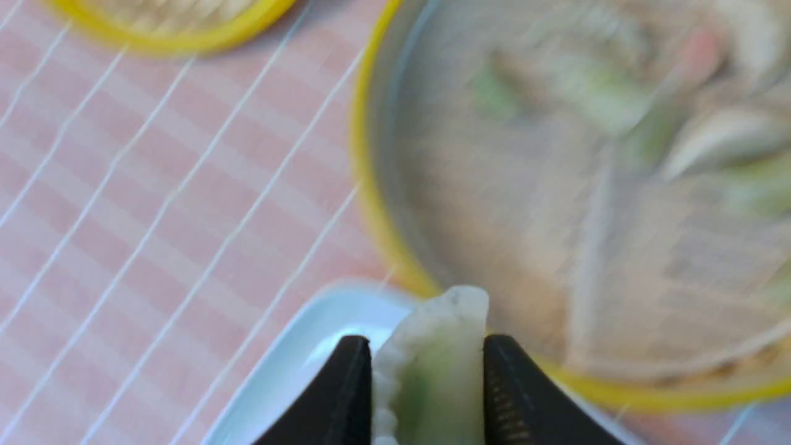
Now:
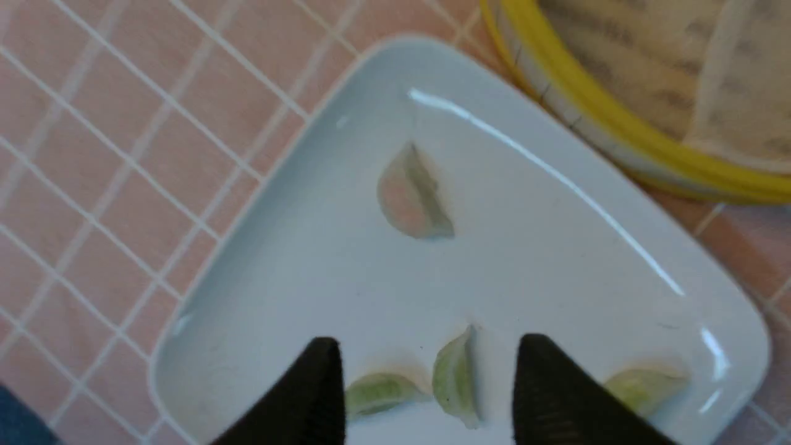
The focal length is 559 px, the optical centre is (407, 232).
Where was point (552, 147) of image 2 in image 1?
hidden
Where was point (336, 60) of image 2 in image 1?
[288, 305]
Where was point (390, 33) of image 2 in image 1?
[330, 280]
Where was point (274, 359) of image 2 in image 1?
out of view
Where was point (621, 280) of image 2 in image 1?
out of view
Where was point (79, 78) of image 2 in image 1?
[80, 332]
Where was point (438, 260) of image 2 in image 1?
out of view
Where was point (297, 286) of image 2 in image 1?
out of view
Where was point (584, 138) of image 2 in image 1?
hidden
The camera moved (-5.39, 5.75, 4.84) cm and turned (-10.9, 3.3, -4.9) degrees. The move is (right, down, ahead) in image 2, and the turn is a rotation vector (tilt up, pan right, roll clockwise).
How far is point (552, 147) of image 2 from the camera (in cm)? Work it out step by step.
Same point in image 1: hidden, so can't triangulate
Estimated depth: about 25.5 cm
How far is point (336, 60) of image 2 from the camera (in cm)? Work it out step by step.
Same point in image 1: (288, 305)
Lens distortion: small
Corrected for the turn = (288, 305) rotated by (10.9, -3.3, 4.9) degrees = (253, 187)
Shift in y = 187 - 60 = 127 px
Pixels from centre = 187 - 232 = -45 px
Depth = (focal length * move down - pixels from centre * move ahead) / shift = (559 * 5.75 - (-45) * 4.84) / 127 = (3214.25 - (-217.8)) / 127 = 3432.05 / 127 = 27.0 cm
